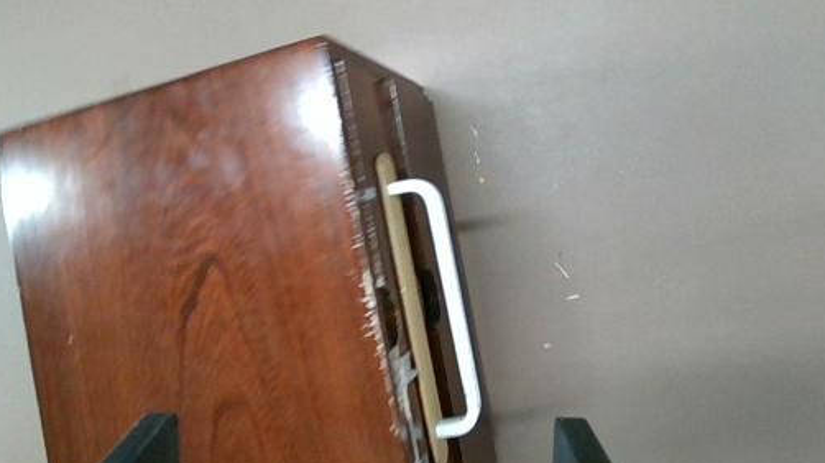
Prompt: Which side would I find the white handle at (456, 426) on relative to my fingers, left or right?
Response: Right

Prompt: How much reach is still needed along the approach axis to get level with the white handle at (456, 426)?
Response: 22.8 cm

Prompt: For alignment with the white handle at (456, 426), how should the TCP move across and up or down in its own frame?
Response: Right 4.0 cm; down 10.7 cm

